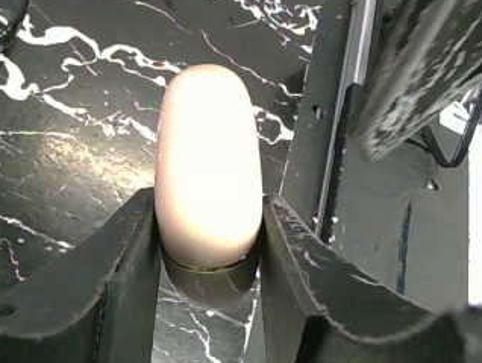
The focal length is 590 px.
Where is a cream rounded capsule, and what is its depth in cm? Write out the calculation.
Pixel: (208, 157)
Edges: (156, 167), (259, 167)
Apparent size = 259 − 156 = 103 px
Actual size ≈ 2.2 cm
Distance = focal length × actual size ÷ apparent size = 590 × 2.2 ÷ 103 = 12.6 cm
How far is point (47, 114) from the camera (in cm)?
34.4
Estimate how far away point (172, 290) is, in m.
0.330
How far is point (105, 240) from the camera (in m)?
0.107
